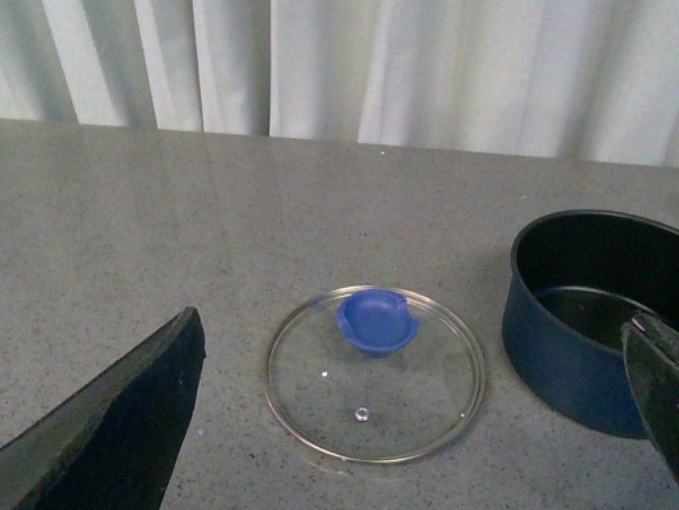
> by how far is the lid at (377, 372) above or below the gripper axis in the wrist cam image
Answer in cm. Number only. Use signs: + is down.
+22.9
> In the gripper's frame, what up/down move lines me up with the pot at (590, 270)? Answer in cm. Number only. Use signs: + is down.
+20.3
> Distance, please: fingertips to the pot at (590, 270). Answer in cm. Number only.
41.5
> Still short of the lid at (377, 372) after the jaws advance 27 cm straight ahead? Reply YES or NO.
NO.
